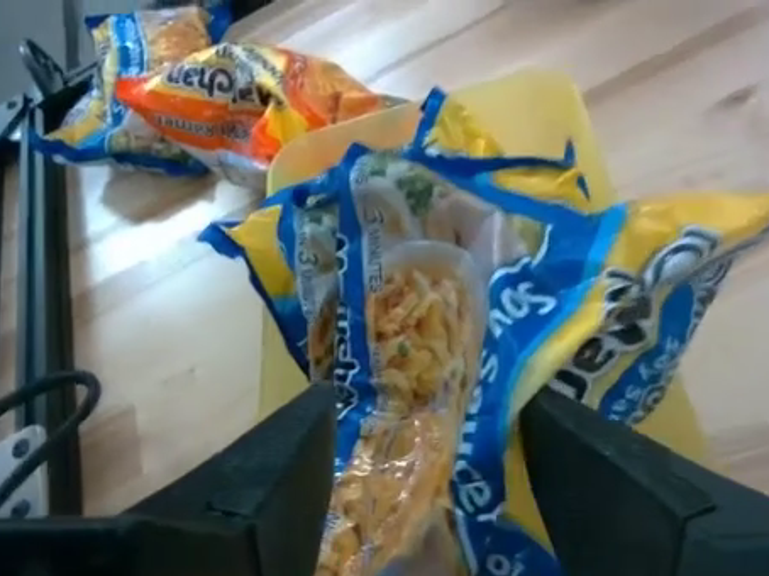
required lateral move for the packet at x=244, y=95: Left.
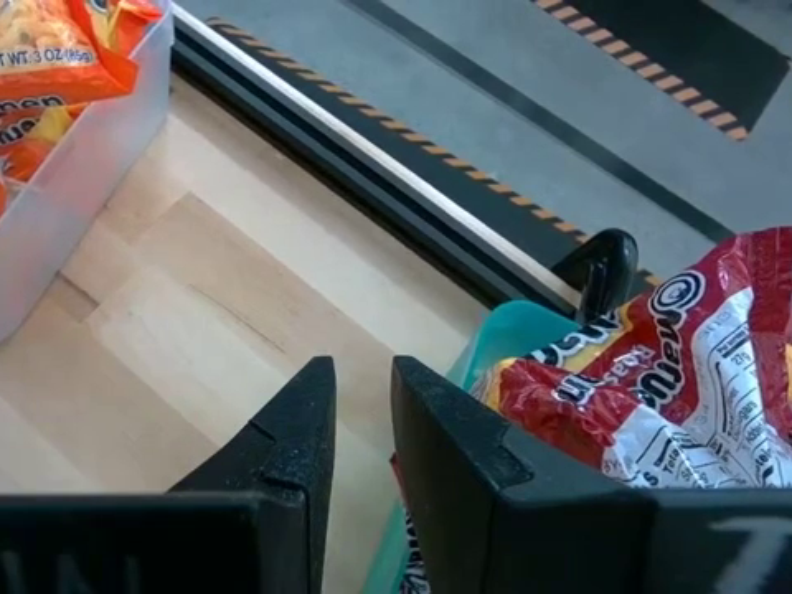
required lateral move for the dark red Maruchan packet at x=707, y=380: Right.
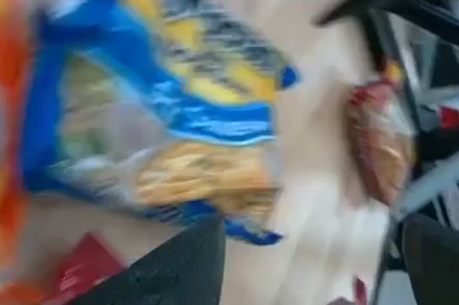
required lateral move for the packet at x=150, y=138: Left.
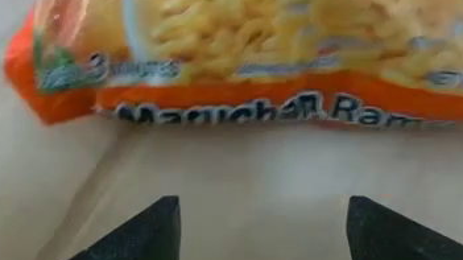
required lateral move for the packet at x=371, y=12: Right.
